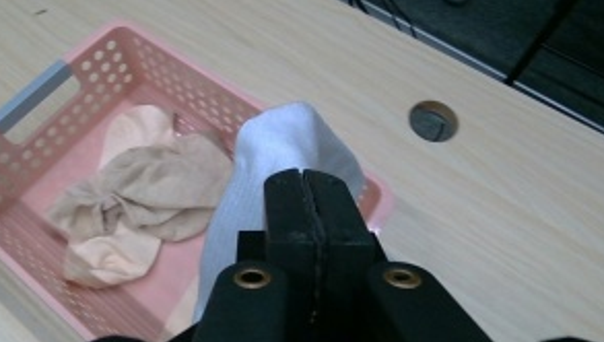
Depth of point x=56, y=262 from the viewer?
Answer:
Approximately 369 mm.
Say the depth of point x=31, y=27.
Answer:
Looks like 487 mm.
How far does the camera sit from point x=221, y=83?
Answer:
It's 366 mm away.
